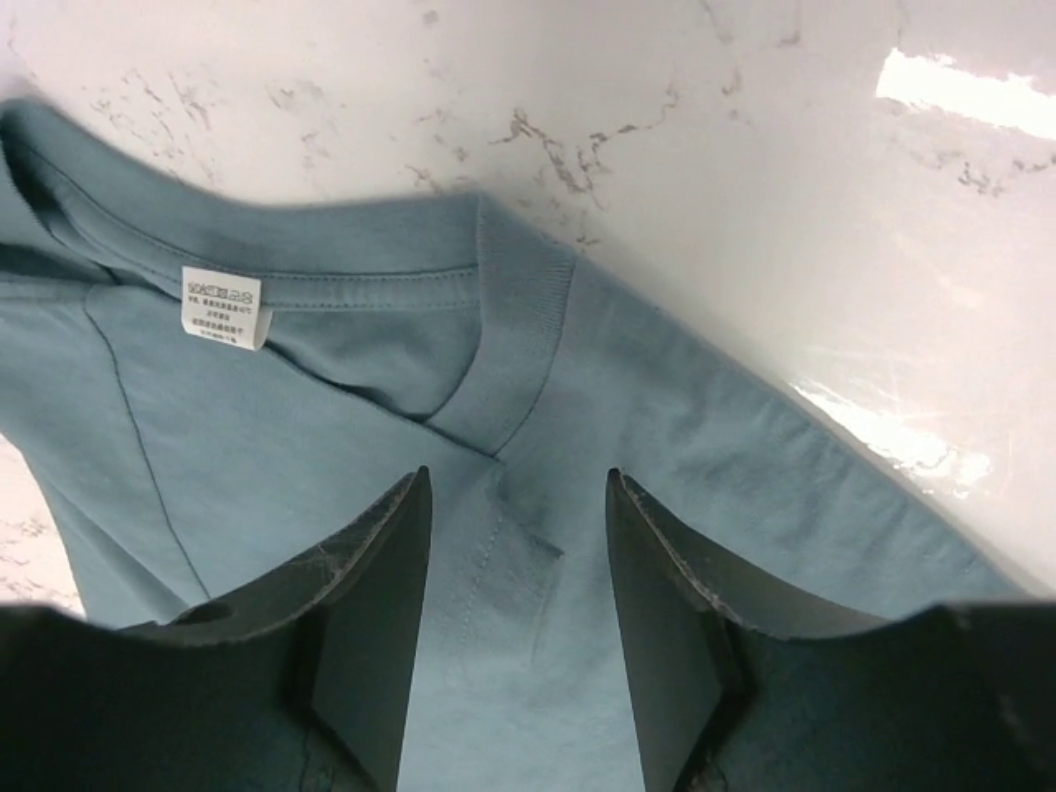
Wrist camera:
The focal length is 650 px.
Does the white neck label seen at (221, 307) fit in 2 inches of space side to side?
yes

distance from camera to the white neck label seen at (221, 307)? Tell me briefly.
Measured from the camera, the white neck label seen at (221, 307) is 7.2 inches away.

